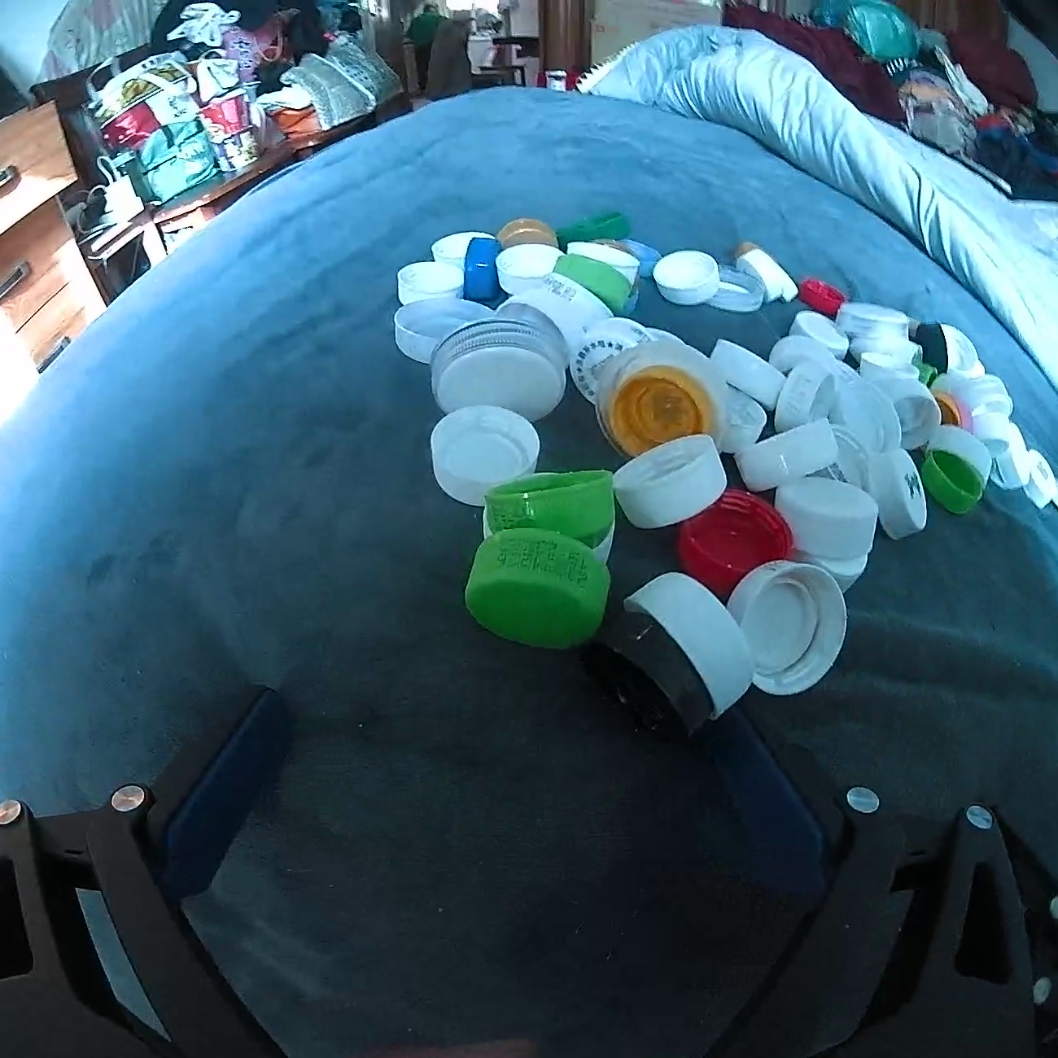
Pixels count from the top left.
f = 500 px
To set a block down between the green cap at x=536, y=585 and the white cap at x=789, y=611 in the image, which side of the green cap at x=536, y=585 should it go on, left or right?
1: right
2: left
1
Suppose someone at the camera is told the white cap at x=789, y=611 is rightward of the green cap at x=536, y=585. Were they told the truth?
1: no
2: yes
2
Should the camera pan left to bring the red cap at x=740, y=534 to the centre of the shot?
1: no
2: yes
1
